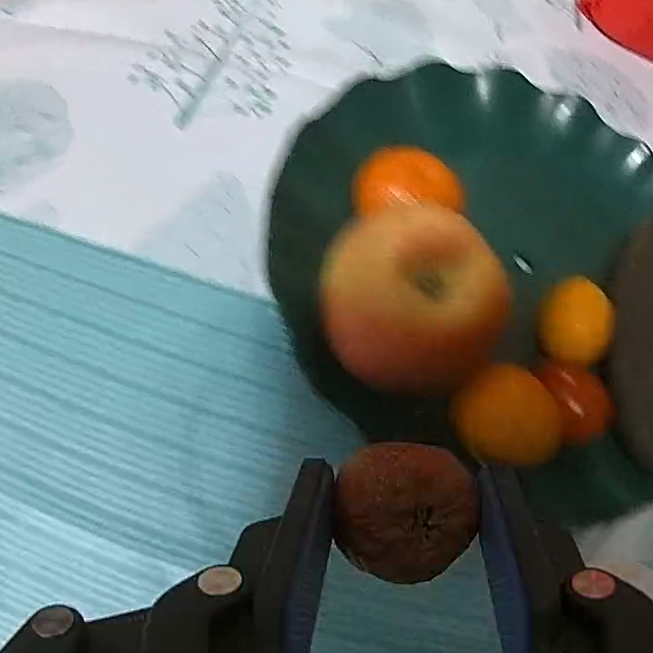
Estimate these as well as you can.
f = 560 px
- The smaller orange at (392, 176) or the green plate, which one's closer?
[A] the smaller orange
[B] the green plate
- A
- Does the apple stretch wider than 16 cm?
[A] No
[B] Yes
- A
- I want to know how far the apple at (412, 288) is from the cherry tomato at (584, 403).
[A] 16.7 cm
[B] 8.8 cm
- B
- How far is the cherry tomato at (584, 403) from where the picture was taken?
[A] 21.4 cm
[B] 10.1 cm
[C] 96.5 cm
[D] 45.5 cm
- A
